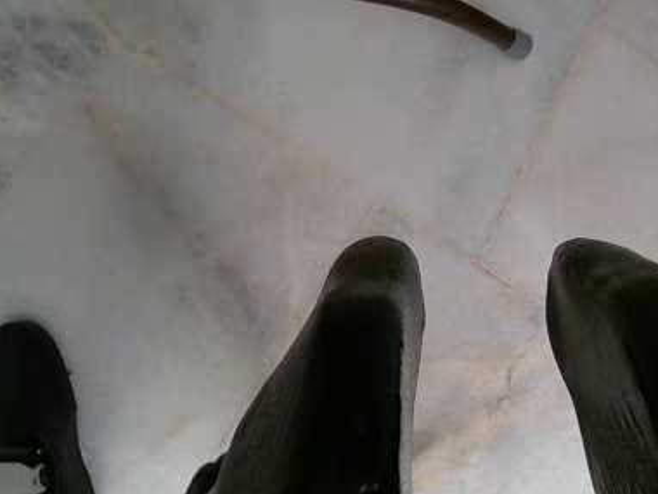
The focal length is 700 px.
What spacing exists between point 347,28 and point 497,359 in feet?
1.17

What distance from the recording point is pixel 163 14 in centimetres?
71.2

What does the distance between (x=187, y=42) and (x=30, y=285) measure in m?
0.28

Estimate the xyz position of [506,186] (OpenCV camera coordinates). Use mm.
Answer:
(173, -59, 667)

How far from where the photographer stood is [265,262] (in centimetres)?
68.4

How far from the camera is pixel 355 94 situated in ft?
2.26

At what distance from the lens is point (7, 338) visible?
2.244 ft

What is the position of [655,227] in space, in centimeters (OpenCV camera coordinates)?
(31.8, -1.8, 65.0)

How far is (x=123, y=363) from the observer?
2.263 ft

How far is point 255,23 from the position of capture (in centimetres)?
70.2

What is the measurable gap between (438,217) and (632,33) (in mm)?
272

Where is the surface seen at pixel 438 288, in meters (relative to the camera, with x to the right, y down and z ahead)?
(0.106, 0.040, 0.667)

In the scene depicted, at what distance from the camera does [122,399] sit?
687 millimetres

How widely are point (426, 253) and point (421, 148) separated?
0.10 m

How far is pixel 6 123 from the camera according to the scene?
721 mm

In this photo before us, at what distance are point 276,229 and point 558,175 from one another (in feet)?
0.92

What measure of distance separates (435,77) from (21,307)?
45.4cm

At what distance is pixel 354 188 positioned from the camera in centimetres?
68.2
